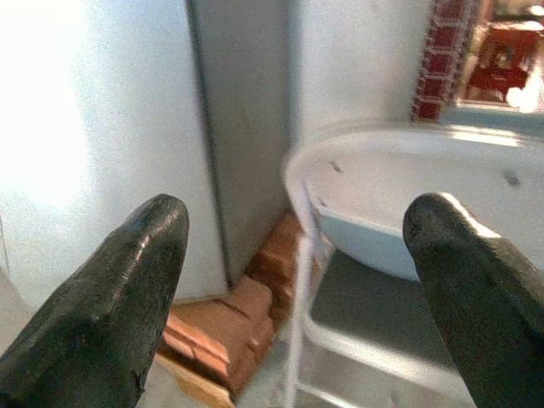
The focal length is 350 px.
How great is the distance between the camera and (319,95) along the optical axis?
0.877 metres

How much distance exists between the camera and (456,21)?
26.30 inches

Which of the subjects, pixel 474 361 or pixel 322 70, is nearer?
pixel 474 361

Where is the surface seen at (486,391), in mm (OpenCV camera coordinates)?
(42, 37, 68)

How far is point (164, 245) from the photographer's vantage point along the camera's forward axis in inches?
3.23

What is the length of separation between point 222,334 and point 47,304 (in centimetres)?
74.6

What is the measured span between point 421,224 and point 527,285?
3.3 cm

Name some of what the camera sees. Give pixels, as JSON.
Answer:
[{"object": "white folding chair", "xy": [400, 195]}]

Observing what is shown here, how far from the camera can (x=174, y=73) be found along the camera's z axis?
539 millimetres

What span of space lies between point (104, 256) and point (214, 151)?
57.6 centimetres

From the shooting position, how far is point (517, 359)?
61 millimetres

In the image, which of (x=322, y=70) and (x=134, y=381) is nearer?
(x=134, y=381)

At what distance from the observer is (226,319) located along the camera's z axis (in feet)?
2.578

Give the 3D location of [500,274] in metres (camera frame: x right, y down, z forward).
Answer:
(0.043, 0.013, 0.065)

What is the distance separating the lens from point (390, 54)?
771mm

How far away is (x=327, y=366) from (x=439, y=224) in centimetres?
90.7

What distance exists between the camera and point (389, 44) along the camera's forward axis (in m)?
0.763

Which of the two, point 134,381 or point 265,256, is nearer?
point 134,381
